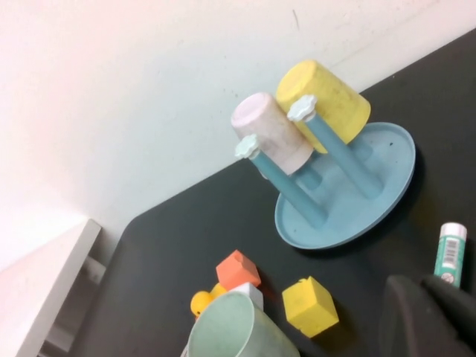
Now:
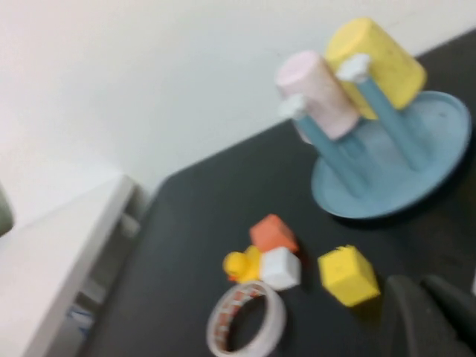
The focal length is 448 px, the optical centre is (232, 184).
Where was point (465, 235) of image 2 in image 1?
[418, 259]
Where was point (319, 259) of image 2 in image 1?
[283, 292]
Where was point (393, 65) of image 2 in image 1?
[339, 102]
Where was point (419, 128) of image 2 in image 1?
[369, 158]
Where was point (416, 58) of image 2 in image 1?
[362, 94]
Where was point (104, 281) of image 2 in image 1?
[72, 327]
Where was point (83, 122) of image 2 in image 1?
[44, 168]
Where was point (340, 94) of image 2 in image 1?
[293, 131]
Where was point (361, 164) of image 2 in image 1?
[318, 196]
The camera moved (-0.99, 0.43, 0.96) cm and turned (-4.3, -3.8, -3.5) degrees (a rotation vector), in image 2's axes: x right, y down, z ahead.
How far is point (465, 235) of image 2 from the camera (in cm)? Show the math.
In image 1: (418, 259)
Lens distortion: small
Corrected for the turn = (418, 259) rotated by (4.3, 3.8, 3.5) degrees = (448, 239)
Shift in x = 448 − 465 = -17 px
Pixels from centre = 448 − 232 = 216 px
Depth = (focal length × move right − pixels from centre × move ahead) ÷ shift = (448 × (-0.99) − 216 × 0.96) ÷ (-17) = (-443.52 − 207.36) ÷ (-17) = -650.88 ÷ (-17) = 38.3 cm
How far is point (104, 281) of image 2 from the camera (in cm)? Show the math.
In image 1: (72, 327)
Lens distortion: small
Corrected for the turn = (72, 327) rotated by (4.3, 3.8, 3.5) degrees = (101, 279)
Shift in x = 101 − 104 = -3 px, too small to triangulate
Estimated depth ≈ 93.3 cm
